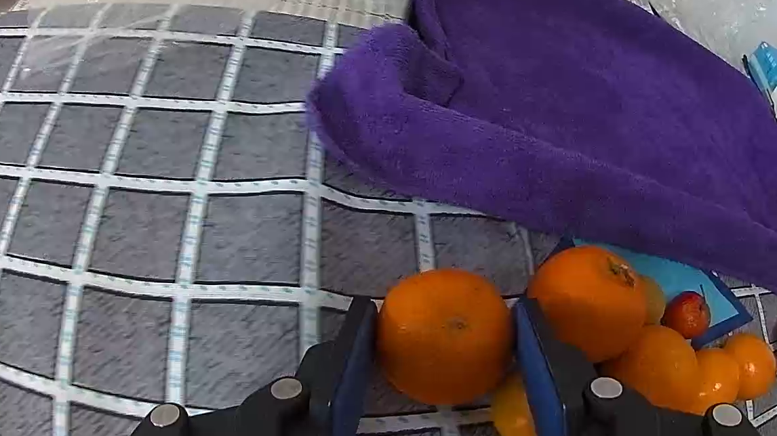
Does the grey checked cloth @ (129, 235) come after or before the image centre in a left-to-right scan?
before
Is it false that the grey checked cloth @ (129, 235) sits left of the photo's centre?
no
